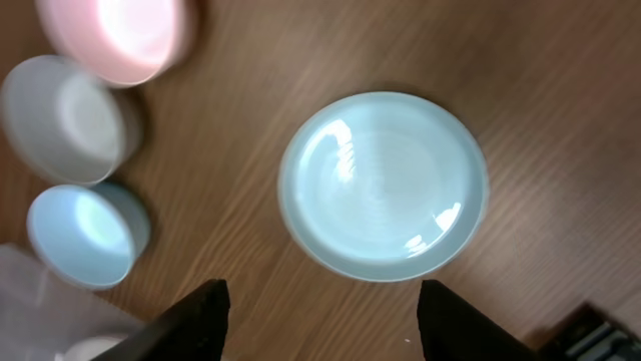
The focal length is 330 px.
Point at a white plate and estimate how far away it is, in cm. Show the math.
Location: (384, 190)
Opposite edges: (278, 187), (488, 187)
Span in pixels = 488 − 278 = 210 px
Real span ≈ 19.7 cm
Depth = focal length × real span / span in pixels = 330 × 19.7 / 210 = 31.0 cm
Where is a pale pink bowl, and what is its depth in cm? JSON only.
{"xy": [125, 36], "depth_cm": 30.5}
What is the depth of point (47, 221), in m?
0.357
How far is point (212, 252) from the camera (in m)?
0.374
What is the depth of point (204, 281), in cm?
39.1
